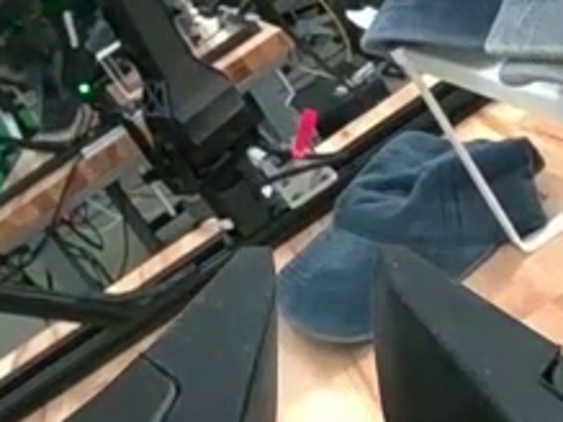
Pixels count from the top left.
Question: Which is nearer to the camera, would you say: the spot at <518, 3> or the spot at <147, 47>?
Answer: The spot at <518, 3>, by the look of it.

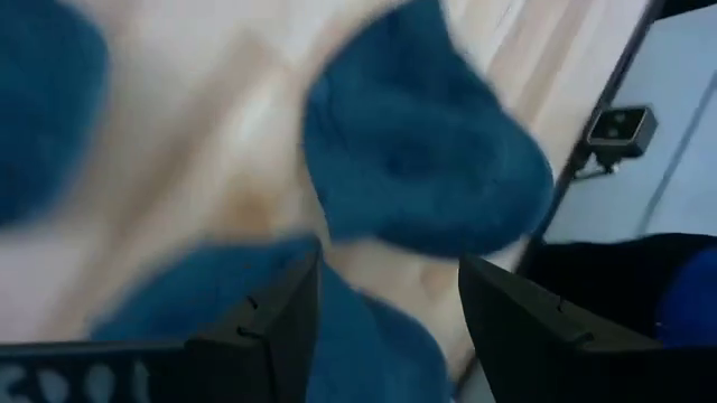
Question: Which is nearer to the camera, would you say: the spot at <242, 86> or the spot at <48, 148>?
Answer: The spot at <48, 148>, by the look of it.

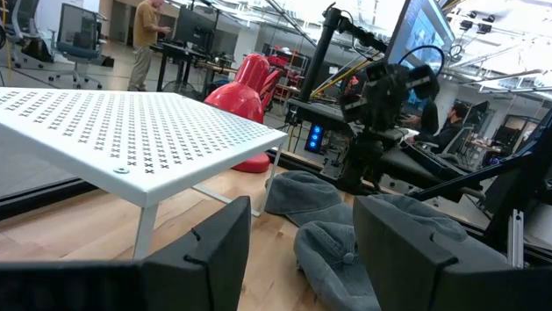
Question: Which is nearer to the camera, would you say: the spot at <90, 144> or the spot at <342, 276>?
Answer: The spot at <90, 144>, by the look of it.

